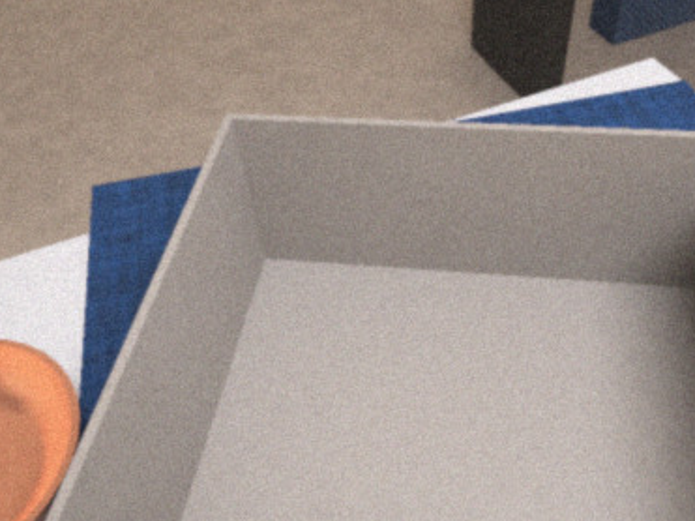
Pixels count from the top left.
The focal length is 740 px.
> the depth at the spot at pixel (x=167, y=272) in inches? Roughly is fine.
Approximately 9 inches.
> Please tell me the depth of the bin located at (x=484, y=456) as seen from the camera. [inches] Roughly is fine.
Approximately 10 inches.
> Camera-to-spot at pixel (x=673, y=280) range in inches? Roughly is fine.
Approximately 12 inches.
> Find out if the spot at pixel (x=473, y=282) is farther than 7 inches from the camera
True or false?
True.
